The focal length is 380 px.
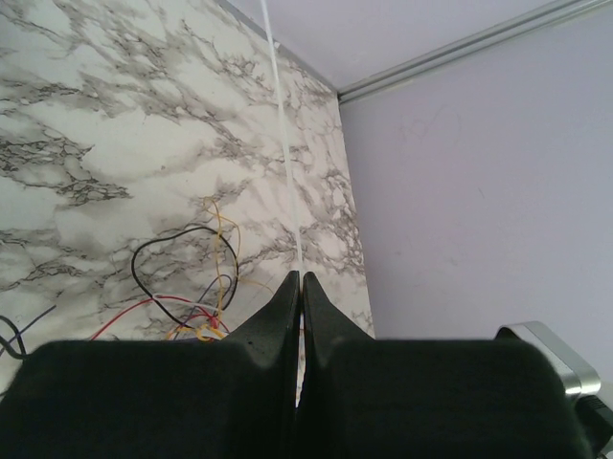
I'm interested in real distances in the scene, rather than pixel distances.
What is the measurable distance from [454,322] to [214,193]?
0.608 meters

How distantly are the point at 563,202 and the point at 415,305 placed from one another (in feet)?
1.191

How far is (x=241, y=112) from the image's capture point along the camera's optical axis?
1.824ft

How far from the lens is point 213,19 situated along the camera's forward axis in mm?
539

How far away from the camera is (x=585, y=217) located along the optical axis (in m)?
0.691

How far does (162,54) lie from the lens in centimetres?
44.2

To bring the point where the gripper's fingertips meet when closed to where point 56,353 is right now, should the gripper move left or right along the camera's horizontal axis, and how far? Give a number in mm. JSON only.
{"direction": "left", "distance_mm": 16}

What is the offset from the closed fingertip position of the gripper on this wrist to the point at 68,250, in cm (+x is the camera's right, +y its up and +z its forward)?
(-19.4, 0.2, 16.3)

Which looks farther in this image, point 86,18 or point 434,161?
point 434,161

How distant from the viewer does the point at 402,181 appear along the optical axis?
0.878m

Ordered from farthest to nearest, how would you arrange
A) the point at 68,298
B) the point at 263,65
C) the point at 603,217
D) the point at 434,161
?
the point at 434,161 > the point at 603,217 > the point at 263,65 > the point at 68,298

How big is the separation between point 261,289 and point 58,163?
28.8 centimetres

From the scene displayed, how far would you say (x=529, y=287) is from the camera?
73.9 cm

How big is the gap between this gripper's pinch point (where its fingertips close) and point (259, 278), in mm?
377

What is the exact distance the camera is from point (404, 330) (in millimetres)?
868

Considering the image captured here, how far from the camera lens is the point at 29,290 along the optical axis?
283mm

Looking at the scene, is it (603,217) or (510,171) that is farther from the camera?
(510,171)

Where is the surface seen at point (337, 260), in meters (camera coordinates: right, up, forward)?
(0.061, -0.058, 0.732)

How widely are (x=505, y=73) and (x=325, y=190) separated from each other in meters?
0.452

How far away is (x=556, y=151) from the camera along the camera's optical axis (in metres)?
0.719

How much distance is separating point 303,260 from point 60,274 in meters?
0.376

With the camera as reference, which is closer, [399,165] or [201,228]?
[201,228]

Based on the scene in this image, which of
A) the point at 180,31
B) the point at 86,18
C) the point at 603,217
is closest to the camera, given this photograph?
the point at 86,18

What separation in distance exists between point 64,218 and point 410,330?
744mm

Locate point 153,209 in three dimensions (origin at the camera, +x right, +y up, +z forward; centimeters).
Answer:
(-16.0, 2.2, 39.2)

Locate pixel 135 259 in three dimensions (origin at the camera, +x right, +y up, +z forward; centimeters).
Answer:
(-16.6, -2.8, 36.4)

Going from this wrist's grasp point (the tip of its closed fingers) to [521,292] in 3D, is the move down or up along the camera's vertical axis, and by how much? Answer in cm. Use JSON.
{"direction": "down", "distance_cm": 10.5}
